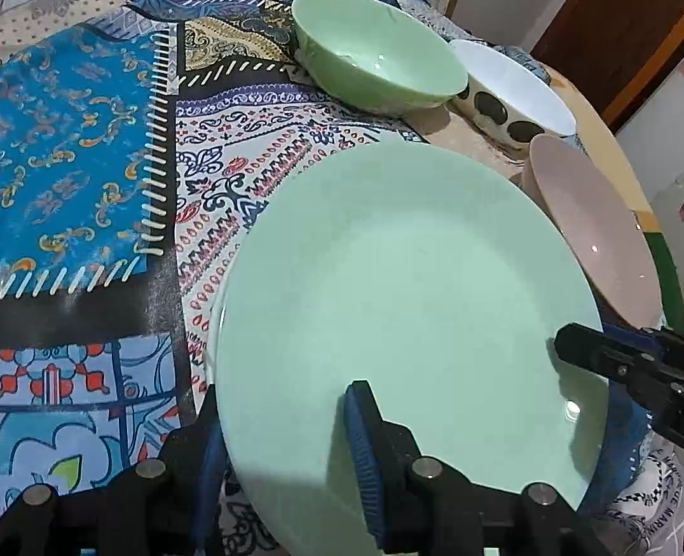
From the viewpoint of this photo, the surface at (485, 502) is 71 millimetres away.
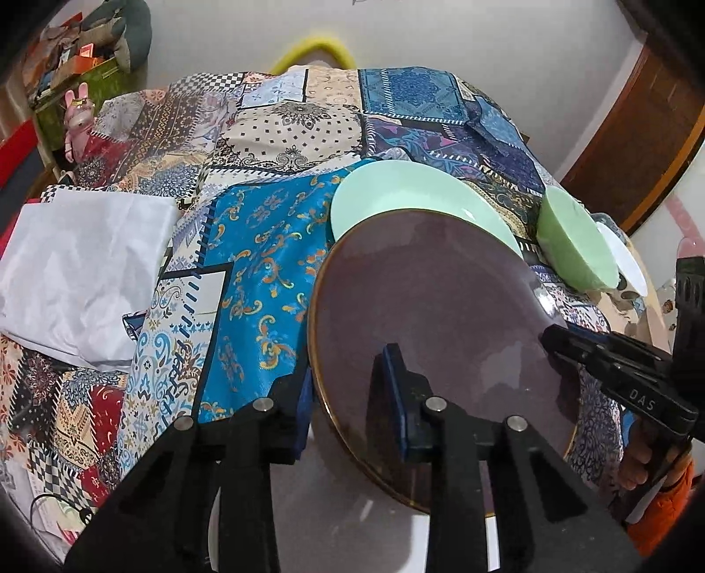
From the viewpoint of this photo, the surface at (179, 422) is 64 millimetres away.
